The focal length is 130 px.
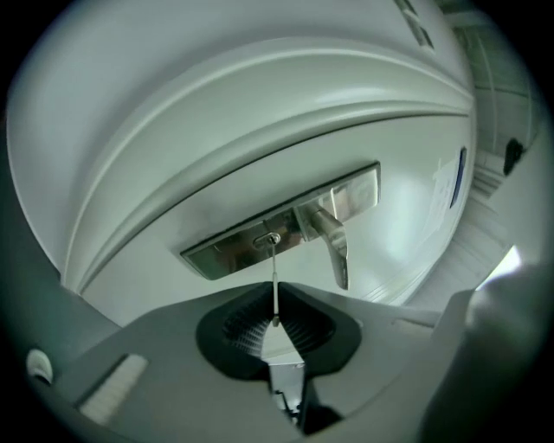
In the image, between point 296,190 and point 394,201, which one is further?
point 394,201

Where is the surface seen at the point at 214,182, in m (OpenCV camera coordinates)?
(-0.069, -0.042, 0.132)

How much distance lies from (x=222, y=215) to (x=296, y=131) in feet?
0.421

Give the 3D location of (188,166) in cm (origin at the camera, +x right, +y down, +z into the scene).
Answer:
(-9.5, -5.8, 11.8)

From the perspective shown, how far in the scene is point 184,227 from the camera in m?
0.146

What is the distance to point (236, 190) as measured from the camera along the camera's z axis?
0.462 ft

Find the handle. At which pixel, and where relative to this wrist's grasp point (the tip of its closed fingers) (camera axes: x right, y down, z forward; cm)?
(335, 246), offset (5.3, -2.7, 2.0)

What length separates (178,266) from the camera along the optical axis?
0.171 m

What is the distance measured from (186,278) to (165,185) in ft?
0.509

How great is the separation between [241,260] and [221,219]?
6.5 cm

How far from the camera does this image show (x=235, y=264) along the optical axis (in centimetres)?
17.8

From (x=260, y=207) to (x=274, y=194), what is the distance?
0.023 meters

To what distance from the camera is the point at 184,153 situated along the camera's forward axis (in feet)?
0.357

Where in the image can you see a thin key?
[275,278]

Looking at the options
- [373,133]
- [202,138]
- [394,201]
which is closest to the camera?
[202,138]

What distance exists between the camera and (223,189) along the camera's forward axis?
137 mm

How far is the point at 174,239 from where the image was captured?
15.0cm

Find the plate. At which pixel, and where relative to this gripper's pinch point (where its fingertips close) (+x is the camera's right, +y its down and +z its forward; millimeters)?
(226, 250), offset (-76, -14, 55)

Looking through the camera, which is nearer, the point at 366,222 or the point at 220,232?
the point at 220,232

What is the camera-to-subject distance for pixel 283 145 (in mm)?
130
